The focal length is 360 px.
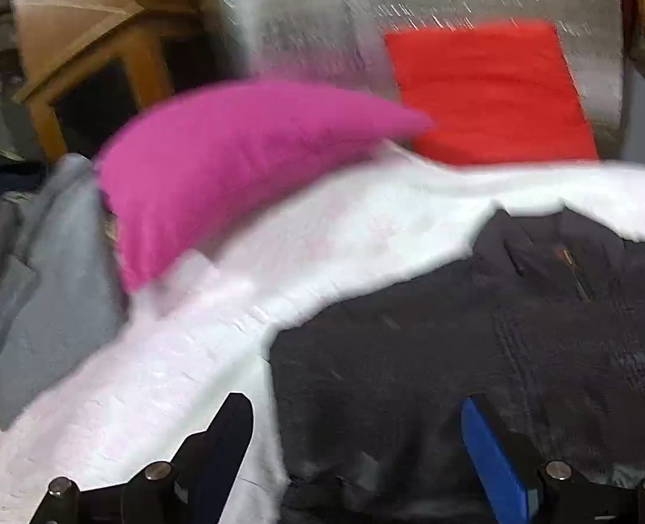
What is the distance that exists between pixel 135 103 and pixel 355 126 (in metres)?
0.557

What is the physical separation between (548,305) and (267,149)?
306 millimetres

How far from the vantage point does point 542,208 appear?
403mm

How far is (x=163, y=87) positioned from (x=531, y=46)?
0.795 m

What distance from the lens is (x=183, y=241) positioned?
1.158ft

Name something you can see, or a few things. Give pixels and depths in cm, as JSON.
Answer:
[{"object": "red cushion", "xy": [490, 89], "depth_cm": 60.3}, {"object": "pink pillow", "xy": [231, 153], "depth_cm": 35.4}, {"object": "grey garment", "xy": [49, 283], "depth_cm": 40.6}, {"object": "black jacket", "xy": [531, 347], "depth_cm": 21.5}, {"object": "white bedspread", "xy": [167, 371], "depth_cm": 32.2}]

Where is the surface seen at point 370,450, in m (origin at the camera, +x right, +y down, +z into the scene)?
(0.026, 0.108, 0.187)

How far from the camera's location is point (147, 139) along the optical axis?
38.9 centimetres

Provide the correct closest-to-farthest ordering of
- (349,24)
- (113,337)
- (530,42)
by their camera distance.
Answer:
(113,337)
(530,42)
(349,24)

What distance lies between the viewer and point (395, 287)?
315 mm

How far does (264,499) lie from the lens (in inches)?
7.64

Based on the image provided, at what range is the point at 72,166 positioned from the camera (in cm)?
51.4

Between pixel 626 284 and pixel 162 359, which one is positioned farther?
pixel 162 359

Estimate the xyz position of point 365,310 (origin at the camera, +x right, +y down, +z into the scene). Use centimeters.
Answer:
(3.5, 4.0, 29.2)

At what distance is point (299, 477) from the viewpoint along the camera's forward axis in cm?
16.9

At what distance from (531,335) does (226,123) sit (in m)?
0.360

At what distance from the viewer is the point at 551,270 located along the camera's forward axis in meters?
0.275

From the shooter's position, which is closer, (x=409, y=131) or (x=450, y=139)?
(x=409, y=131)
